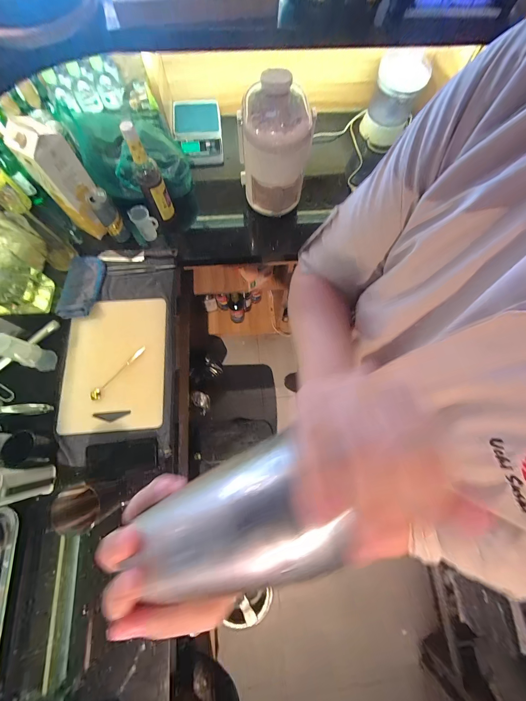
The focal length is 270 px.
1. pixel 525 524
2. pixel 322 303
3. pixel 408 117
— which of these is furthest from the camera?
pixel 408 117

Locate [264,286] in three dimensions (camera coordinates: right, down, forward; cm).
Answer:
(0.5, -25.6, 108.5)

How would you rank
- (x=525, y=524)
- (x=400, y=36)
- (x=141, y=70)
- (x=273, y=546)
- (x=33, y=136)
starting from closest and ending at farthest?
1. (x=273, y=546)
2. (x=525, y=524)
3. (x=33, y=136)
4. (x=400, y=36)
5. (x=141, y=70)

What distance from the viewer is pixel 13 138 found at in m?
0.569

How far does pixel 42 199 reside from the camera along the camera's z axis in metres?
0.849

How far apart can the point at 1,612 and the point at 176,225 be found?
3.351 feet

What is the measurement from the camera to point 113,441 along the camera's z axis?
65.0 centimetres

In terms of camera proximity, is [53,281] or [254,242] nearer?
[53,281]

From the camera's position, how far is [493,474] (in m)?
0.224

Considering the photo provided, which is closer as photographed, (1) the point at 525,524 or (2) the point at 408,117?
(1) the point at 525,524

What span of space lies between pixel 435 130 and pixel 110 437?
30.30 inches

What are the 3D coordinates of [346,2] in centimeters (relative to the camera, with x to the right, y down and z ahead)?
(18.2, -75.8, 58.8)

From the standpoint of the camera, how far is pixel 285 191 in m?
0.777

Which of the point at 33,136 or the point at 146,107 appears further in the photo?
the point at 146,107

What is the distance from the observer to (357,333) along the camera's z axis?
34.6 centimetres

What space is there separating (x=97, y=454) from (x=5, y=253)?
1.736 ft

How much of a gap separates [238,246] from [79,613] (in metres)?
1.079

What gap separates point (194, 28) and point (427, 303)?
750 mm

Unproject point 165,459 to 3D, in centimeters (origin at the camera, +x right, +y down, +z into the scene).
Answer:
(-23.2, 26.0, 64.3)

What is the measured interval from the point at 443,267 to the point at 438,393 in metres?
0.112

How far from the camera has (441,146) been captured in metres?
0.214

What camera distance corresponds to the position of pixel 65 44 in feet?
1.943

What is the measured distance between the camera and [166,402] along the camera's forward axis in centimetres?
70.4
